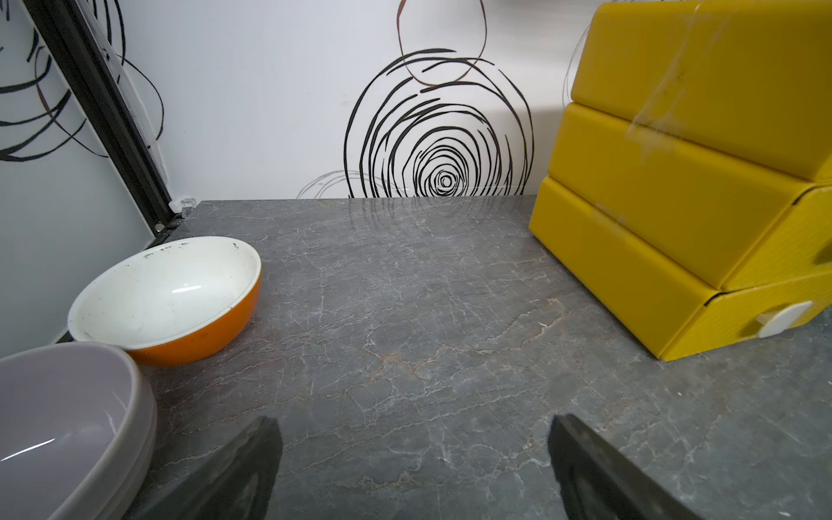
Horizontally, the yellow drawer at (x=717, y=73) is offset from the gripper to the right.
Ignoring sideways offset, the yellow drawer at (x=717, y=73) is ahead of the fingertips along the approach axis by 6 in.
